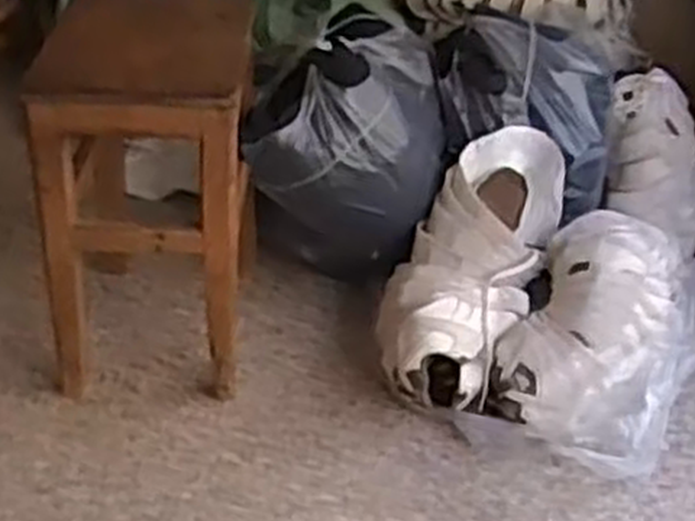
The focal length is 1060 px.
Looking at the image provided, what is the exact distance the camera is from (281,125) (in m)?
1.306

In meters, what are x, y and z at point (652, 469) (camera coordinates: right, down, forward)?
(0.358, 0.246, 1.254)

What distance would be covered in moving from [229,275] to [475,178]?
1.357ft

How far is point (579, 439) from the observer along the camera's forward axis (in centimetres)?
122.3

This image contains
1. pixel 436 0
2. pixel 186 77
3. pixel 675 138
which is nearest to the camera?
pixel 186 77

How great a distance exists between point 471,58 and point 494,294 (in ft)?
1.204

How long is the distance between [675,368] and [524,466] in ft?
0.742

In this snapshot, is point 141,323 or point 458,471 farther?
point 141,323

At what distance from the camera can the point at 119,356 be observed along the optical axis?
53.19 inches

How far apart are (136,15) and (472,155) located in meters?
0.506

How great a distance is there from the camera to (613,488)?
47.98 inches

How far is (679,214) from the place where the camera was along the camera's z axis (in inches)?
63.85

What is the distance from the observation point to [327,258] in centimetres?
143.1

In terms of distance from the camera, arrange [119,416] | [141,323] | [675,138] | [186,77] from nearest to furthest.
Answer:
[186,77] < [119,416] < [141,323] < [675,138]

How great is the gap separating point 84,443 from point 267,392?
0.227 m

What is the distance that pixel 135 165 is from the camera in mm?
1709

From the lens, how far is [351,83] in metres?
1.332

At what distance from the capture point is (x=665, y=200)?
1.603m

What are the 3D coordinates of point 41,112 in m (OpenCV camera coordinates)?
(-0.318, -0.154, 1.095)

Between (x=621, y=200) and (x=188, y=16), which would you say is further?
(x=621, y=200)

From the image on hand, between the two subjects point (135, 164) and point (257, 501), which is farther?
point (135, 164)

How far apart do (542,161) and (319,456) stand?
515 millimetres

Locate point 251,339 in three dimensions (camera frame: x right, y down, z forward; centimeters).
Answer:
(-12.7, 10.4, 139.1)
